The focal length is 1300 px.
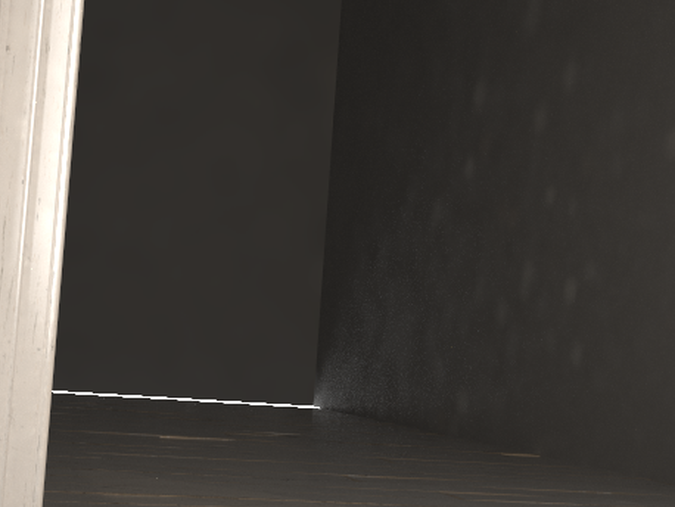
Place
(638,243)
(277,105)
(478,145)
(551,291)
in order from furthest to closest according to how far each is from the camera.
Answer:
(277,105) → (478,145) → (551,291) → (638,243)

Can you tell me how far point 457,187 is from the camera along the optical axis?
607 cm

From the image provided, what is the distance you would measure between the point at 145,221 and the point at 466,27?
8.09 ft

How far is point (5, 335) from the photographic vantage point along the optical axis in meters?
1.53

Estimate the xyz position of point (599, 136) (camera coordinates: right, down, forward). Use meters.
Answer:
(0.96, -0.43, 4.85)

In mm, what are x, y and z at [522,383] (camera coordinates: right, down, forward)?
(739, 523, 5259)

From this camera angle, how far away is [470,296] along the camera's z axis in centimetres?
582

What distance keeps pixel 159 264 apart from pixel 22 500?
6.19 m

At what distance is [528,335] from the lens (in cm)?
525

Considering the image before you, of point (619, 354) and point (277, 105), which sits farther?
point (277, 105)

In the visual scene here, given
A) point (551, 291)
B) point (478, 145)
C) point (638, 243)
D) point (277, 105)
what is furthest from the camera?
point (277, 105)

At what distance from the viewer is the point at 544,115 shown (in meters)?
5.29

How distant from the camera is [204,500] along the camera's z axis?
9.28 feet

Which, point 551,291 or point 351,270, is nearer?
point 551,291

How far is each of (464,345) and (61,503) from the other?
3.41 metres

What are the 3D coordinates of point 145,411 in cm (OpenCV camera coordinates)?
(-89, 73, 601)

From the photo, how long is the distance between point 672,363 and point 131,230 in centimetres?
411

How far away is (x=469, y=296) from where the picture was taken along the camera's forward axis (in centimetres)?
583

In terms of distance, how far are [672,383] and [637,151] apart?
847mm

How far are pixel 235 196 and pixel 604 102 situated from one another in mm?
3415

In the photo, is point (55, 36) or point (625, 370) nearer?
point (55, 36)

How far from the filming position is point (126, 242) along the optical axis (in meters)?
7.62

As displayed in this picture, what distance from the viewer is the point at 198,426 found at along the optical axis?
5.23 m
